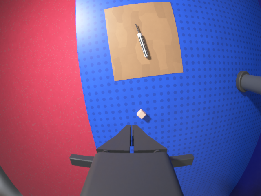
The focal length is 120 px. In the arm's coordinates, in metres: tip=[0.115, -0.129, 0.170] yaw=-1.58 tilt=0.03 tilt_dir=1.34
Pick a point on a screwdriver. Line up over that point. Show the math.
Screwdriver: at (142, 44)
Going straight down, the gripper lands at: (134, 89)
Offset right in the picture ≈ 0.025 m
Offset up in the picture ≈ 0.141 m
Picture right, in the arm's axes = (cos(yaw), sin(yaw)) = (cos(-1.58), sin(-1.58)) = (-0.009, -1.000)
Picture up, in the arm's axes = (-sin(yaw), cos(yaw)) = (1.000, -0.009)
Move = offset right · picture right + offset up · picture up = 0.025 · (-0.009, -1.000) + 0.141 · (1.000, -0.009) = (0.141, -0.026) m
New position = tip + move = (0.115, -0.129) + (0.141, -0.026) = (0.256, -0.155) m
Distance to move = √(0.141² + (-0.026)²) = 0.143 m
Lined up to begin with (within 0.02 m)? 0.143 ≥ 0.02, so no
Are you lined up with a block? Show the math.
Block: at (141, 114)
Going straight down, the gripper lands at: (134, 89)
Offset right in the picture ≈ 0.023 m
Offset up in the picture ≈ -0.077 m
Picture right, in the arm's axes = (cos(yaw), sin(yaw)) = (cos(-1.58), sin(-1.58)) = (-0.009, -1.000)
Picture up, in the arm's axes = (-sin(yaw), cos(yaw)) = (1.000, -0.009)
Move = offset right · picture right + offset up · picture up = 0.023 · (-0.009, -1.000) + (-0.077) · (1.000, -0.009) = (-0.077, -0.022) m
New position = tip + move = (0.115, -0.129) + (-0.077, -0.022) = (0.038, -0.151) m
Distance to move = √((-0.077)² + (-0.022)²) = 0.080 m
Lined up (within 0.02 m)? 0.080 ≥ 0.02, so no
